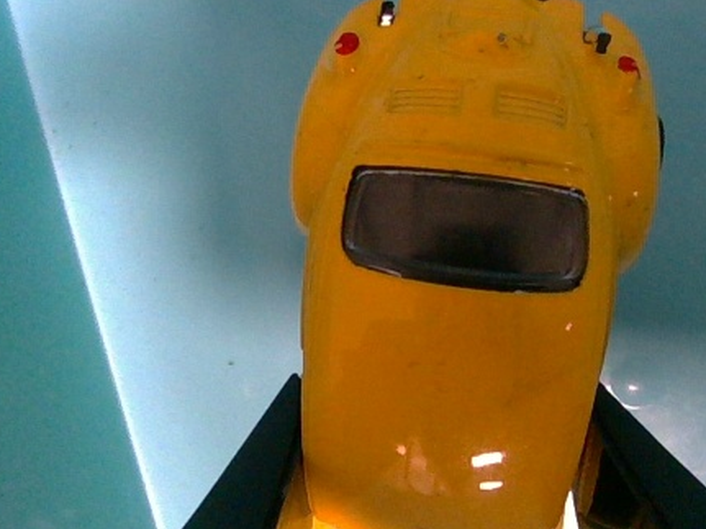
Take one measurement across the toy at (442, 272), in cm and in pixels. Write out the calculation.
Real size ≈ 3.6 cm
Endpoints: (306, 257), (614, 293)
Size in the image = √((614 − 306)² + (293 − 257)²) = 310 px
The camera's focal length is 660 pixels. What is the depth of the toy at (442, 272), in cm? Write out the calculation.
Distance from the camera = focal length × real size / size in the image = 660 × 3.6 / 310 = 7.7 cm
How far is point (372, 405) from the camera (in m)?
0.075
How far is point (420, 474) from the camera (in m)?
0.076
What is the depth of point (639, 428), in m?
0.081
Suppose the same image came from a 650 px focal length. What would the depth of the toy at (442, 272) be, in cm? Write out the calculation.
Distance from the camera = focal length × real size / size in the image = 650 × 3.6 / 310 = 7.5 cm
